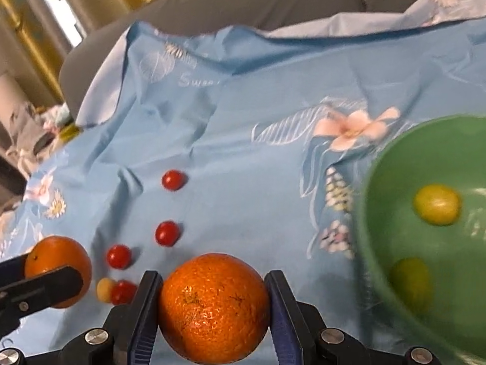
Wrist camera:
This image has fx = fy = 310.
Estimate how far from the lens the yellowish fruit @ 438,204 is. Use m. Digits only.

0.202

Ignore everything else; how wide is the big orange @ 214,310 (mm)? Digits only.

38

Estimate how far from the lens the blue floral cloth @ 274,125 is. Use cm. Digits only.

35.7

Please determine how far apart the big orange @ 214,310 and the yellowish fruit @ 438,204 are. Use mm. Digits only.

216

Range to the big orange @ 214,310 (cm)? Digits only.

9.2

